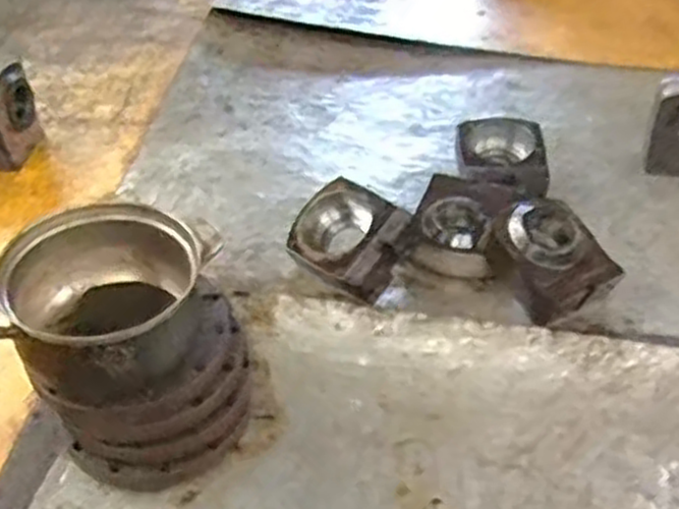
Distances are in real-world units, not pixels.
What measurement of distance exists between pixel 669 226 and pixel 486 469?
2.217 feet

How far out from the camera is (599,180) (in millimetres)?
1630

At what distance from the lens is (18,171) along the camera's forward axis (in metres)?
1.68

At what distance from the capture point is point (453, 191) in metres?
1.49

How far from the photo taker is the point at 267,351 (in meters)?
1.22

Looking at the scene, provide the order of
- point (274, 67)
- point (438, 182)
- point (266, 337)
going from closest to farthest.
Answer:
point (266, 337) < point (438, 182) < point (274, 67)

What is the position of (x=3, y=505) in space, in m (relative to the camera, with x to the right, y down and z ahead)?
(-0.432, 0.323, 1.036)

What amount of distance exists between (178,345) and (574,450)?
21.96 inches

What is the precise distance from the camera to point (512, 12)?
2.37m

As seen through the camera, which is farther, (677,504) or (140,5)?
(140,5)

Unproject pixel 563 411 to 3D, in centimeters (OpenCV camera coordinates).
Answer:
(31.9, 22.4, 115.9)

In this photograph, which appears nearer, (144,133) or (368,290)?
(368,290)

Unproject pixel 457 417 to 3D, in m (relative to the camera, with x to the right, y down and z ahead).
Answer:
(0.171, 0.237, 1.174)

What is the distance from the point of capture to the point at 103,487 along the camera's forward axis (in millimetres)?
1062

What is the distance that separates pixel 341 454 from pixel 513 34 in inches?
59.43

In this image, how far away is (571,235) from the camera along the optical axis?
136.9 cm

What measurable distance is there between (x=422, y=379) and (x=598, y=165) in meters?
0.73

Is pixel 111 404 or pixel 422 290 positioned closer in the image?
pixel 111 404

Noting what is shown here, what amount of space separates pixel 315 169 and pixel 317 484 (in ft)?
2.49

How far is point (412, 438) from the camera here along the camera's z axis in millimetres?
1156

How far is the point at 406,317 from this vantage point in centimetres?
122.9

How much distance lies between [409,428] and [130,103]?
45.19 inches

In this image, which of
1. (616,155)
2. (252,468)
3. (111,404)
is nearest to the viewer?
(111,404)
